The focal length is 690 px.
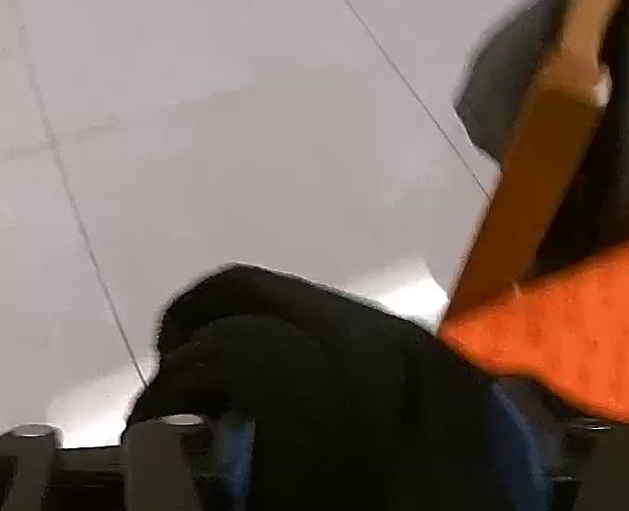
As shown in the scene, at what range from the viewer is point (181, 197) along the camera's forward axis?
1.26 metres

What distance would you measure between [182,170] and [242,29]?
43.5cm

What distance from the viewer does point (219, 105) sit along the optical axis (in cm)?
139.4

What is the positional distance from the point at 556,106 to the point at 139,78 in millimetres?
1239

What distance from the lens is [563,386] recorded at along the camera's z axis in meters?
0.33

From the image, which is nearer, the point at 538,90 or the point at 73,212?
the point at 538,90

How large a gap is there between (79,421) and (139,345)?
0.16 metres

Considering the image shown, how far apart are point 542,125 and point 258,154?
1.09 meters

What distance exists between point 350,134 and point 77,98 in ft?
1.88

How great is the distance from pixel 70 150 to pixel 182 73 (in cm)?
30.8

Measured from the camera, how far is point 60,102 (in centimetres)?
130.9

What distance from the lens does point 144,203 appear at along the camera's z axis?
1235 mm

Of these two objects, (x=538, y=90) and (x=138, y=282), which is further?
(x=138, y=282)

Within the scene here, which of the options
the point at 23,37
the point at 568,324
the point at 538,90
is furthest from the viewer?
the point at 23,37

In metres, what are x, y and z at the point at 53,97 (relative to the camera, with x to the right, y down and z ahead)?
(-0.533, -0.312, 1.312)

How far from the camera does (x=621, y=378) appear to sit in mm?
344

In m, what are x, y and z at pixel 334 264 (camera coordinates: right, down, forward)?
(0.036, 0.016, 1.260)

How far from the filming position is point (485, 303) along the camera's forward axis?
0.39 meters

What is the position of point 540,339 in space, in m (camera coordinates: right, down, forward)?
(0.117, 0.045, 0.345)

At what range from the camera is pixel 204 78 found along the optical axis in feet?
4.67

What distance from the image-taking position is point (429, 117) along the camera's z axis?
1516 mm

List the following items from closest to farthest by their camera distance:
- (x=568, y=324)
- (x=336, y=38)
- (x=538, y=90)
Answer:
(x=538, y=90), (x=568, y=324), (x=336, y=38)
